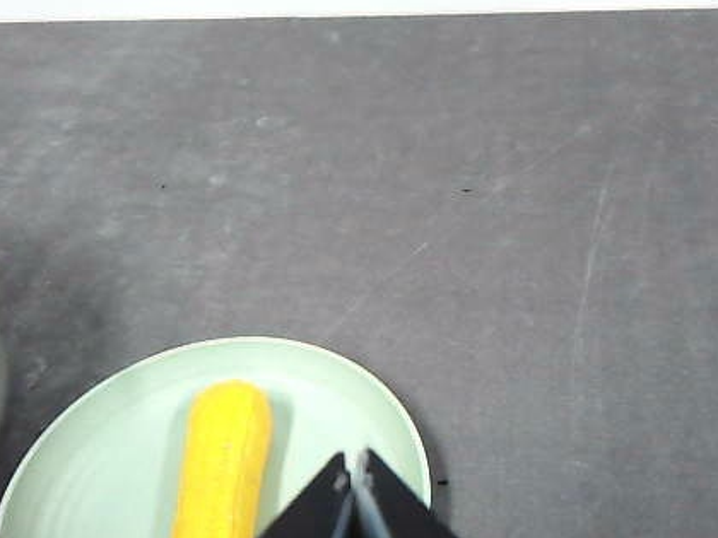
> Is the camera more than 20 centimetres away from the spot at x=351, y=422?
yes
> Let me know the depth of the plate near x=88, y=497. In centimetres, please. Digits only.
37.5
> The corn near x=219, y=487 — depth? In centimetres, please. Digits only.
33.4
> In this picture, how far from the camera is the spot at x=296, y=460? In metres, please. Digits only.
0.386
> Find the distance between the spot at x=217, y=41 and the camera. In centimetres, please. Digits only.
76.0
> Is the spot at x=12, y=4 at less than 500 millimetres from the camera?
no
